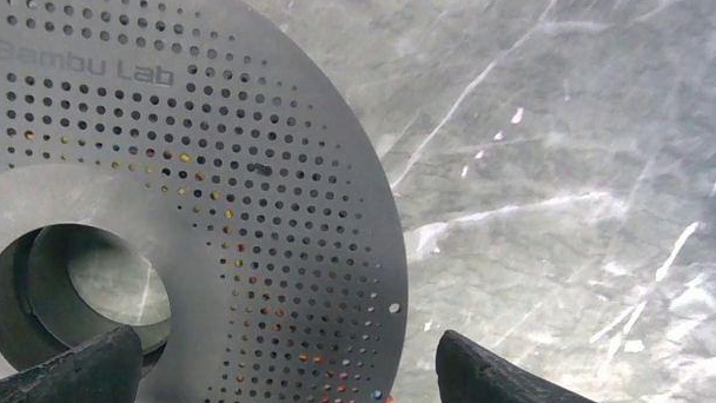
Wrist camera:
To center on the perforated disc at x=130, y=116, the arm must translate left.
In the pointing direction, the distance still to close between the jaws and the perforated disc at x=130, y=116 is 3.8 centimetres.
